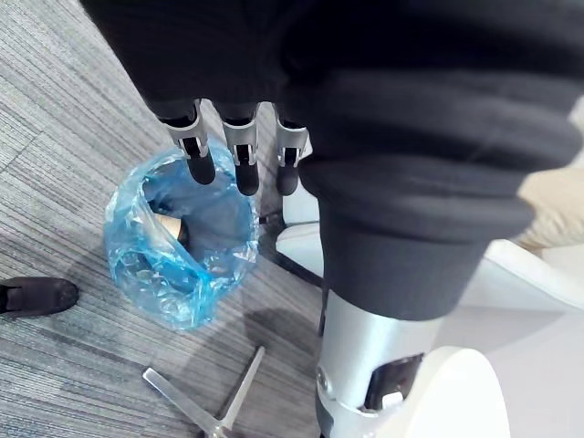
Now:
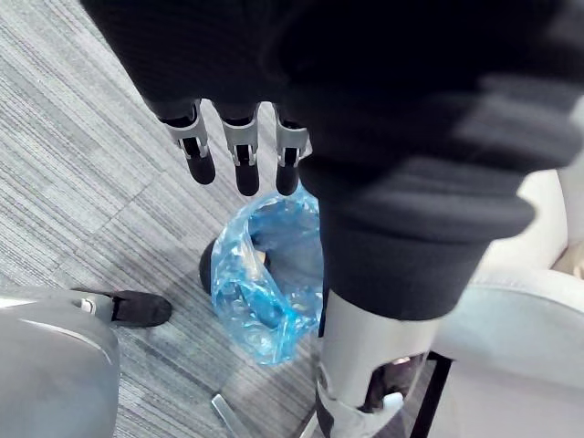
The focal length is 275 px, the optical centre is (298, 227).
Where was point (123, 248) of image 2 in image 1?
[2, 229]
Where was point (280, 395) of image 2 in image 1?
[216, 356]
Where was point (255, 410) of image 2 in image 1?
[192, 375]
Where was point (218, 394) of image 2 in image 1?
[149, 368]
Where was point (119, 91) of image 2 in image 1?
out of view
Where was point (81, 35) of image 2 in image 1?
out of view
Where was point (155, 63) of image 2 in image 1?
on the gripper
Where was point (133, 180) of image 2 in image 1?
[2, 145]
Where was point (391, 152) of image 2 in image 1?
on the gripper
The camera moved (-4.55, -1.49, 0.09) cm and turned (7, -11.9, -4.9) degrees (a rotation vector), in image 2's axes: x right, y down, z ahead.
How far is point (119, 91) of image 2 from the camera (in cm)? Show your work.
Same point in image 1: out of view, so can't triangulate
Depth: about 55.6 cm
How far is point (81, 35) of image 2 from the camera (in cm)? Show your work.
Same point in image 1: out of view, so can't triangulate
Depth: about 53.0 cm
